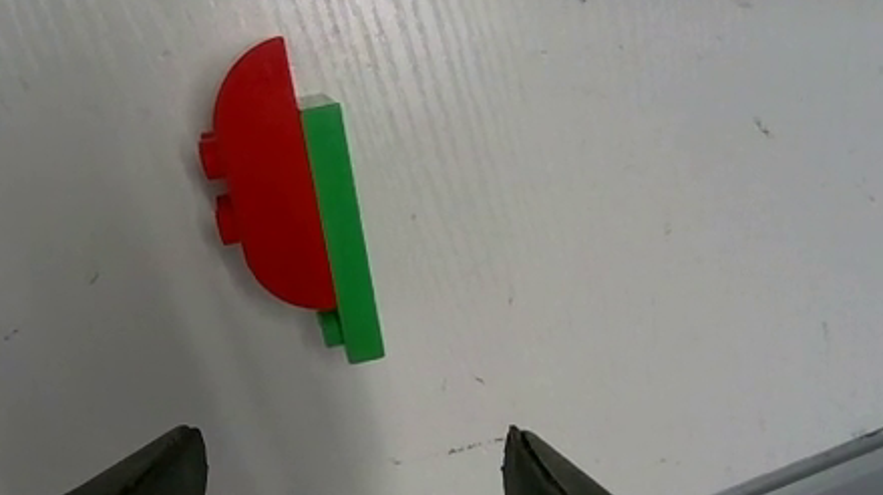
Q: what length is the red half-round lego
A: Roughly 5.4cm.
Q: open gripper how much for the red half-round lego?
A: Roughly 1.9cm.
